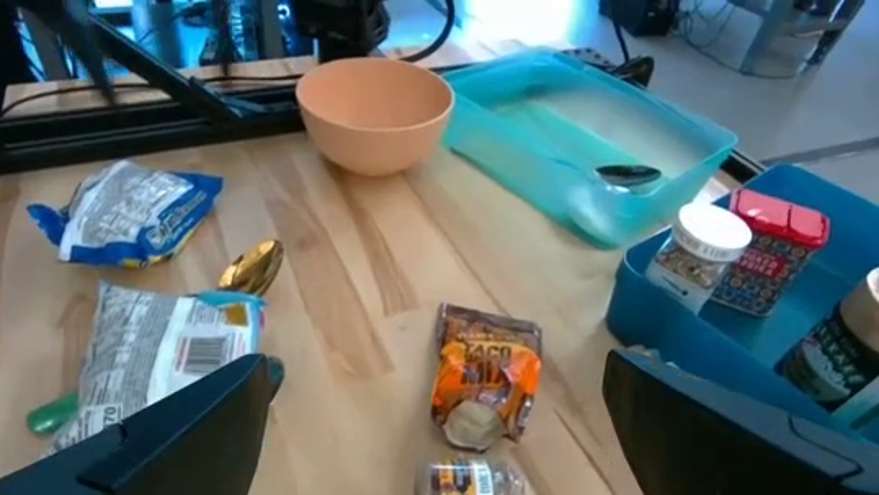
<question>How far does the TCP still need to travel forward to reach the level of the small can at <788, 226>? Measure in m. Number only.</question>
<answer>0.277</answer>
<question>Is the target, the small can at <788, 226>, left or right of where the fingers are?</question>
<answer>right</answer>
<question>How far forward must the end effector still travel before its fingertips come level with the orange snack packet? Measure in m. Number only.</question>
<answer>0.208</answer>
<question>The orange snack packet on the left side of the tool?</question>
<answer>No</answer>
